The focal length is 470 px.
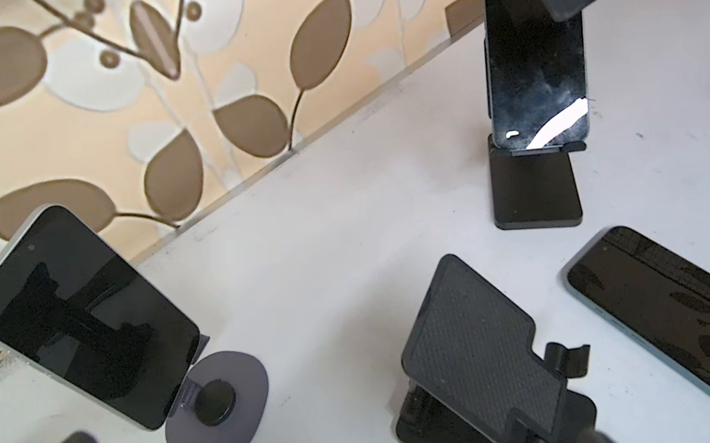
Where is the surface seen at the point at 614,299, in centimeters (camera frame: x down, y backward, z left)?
(5.1, -34.8, -18.5)

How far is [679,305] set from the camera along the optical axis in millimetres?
335

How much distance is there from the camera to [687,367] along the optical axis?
1.025ft

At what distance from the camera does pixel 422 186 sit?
0.471 meters

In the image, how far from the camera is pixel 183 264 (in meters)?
0.484

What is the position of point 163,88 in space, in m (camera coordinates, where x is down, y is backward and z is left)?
(-0.126, -0.461, 0.194)

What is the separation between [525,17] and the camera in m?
0.365

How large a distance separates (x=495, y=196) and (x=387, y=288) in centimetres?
12.7

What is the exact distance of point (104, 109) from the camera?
17.18 inches

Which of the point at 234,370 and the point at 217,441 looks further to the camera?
the point at 234,370

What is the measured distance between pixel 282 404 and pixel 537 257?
9.06 inches

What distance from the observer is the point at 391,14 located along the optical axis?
58.2 cm

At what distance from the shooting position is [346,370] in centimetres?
37.2

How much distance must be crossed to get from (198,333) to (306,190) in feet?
0.662

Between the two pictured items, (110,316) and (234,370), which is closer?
(110,316)

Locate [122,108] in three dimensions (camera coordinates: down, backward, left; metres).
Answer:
(-0.104, -0.447, 0.227)

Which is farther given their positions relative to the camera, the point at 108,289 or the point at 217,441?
the point at 217,441

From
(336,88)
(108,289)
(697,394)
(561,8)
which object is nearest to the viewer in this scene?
(561,8)

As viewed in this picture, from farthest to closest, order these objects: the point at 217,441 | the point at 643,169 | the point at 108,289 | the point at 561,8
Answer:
the point at 643,169 > the point at 217,441 > the point at 108,289 > the point at 561,8

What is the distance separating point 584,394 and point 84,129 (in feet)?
1.520

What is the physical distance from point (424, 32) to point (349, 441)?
0.488m

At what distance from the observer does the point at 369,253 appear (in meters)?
0.437

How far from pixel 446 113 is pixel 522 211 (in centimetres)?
16.4
